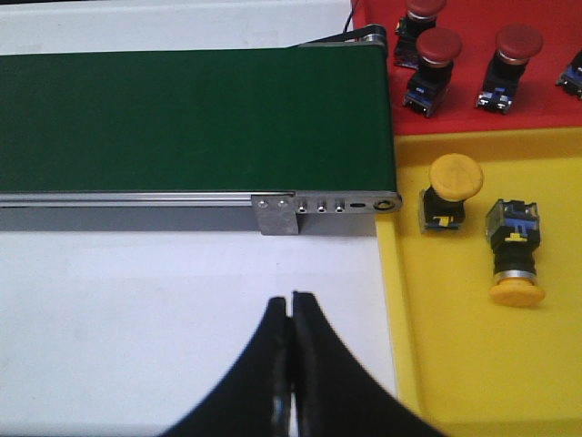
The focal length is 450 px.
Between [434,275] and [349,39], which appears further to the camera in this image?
[349,39]

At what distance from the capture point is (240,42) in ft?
1.71

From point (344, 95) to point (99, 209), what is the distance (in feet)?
0.82

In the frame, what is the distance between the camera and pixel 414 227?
1.285ft

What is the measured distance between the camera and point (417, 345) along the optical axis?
34.6cm

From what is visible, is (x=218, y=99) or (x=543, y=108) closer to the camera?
(x=218, y=99)

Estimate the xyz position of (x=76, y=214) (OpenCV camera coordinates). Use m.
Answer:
(-0.200, 0.006, 0.428)

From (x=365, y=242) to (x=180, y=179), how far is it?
166 mm

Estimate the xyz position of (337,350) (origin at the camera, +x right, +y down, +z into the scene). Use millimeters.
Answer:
(9, 27, 85)

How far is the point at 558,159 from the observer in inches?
16.15

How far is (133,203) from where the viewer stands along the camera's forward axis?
358 mm

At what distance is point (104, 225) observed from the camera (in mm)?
420

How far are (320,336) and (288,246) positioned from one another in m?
0.31

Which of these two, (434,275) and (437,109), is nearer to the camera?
(434,275)

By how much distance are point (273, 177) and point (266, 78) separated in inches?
4.01

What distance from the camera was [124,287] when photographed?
15.34 inches

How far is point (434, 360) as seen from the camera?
34.0 centimetres

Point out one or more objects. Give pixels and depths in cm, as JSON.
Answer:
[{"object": "red tray", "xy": [473, 115], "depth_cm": 44.0}, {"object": "yellow tray", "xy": [455, 364], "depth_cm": 33.7}]
